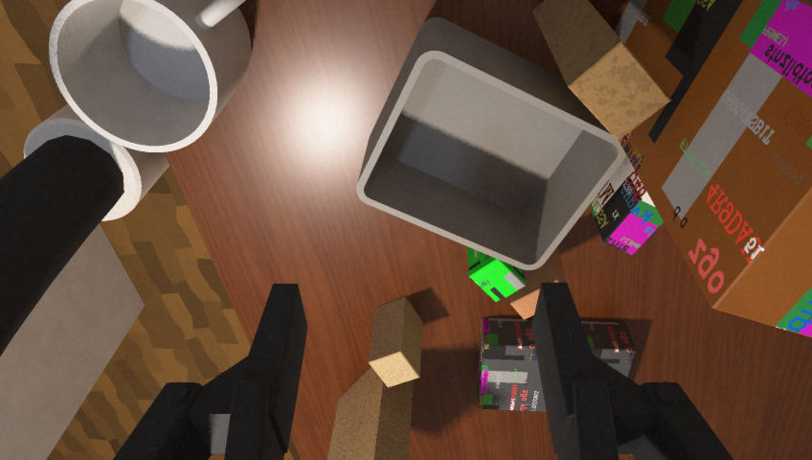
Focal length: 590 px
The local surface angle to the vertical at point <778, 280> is 90°.
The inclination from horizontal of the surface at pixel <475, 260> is 90°.
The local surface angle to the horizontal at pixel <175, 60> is 0°.
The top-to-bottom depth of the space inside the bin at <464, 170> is 68 mm.
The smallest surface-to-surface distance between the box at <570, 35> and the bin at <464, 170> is 17 mm.
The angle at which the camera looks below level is 56°.
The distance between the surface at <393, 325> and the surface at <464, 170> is 151 mm.
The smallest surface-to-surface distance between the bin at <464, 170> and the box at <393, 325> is 119 mm.
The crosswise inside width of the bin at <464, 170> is 103 mm.
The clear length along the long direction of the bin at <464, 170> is 132 mm.
